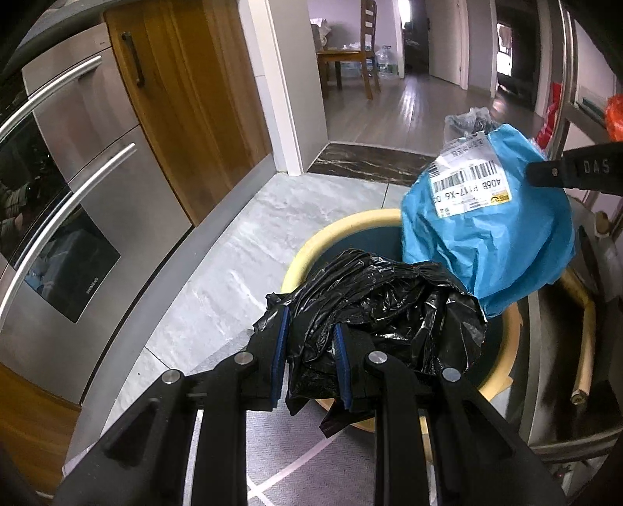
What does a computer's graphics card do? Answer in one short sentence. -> It processes and produces the images shown on the screen.
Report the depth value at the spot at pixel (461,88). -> 200.6 centimeters.
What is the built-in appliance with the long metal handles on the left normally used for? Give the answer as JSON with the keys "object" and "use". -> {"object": "oven", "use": "baking and roasting food"}
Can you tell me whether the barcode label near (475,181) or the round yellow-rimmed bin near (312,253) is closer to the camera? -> The barcode label.
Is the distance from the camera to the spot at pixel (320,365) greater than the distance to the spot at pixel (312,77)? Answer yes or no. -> No.
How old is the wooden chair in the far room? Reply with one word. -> Unknown
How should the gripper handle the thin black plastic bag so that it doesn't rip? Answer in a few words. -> Grip a bunched part, lift slowly
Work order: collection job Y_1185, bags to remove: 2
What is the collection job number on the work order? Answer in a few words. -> Y_1185
